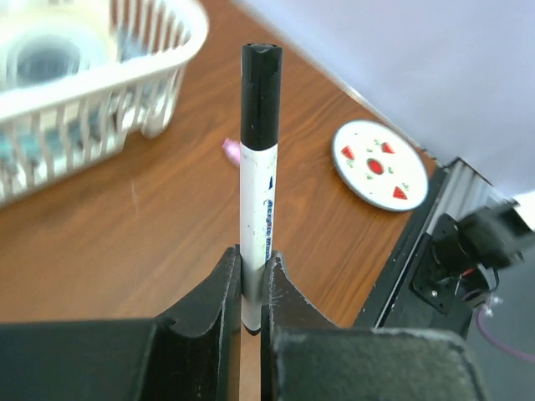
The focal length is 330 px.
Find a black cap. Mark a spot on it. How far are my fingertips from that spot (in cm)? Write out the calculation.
Where the fingertips would meet: at (254, 257), depth ≈ 14.8 cm
Black cap: at (261, 58), depth ≈ 9.1 cm
Ahead = object depth - fingertip depth = 9.1 - 14.8 = -5.7 cm
Right of the fingertips ≈ 0.5 cm
Down from the fingertips ≈ -6.5 cm
Distance = √(ahead² + right² + down²) = √((-5.7)² + 0.5² + (-6.5)²) = 8.7 cm
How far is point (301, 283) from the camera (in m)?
0.45
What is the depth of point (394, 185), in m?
0.61
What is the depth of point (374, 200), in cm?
56.2
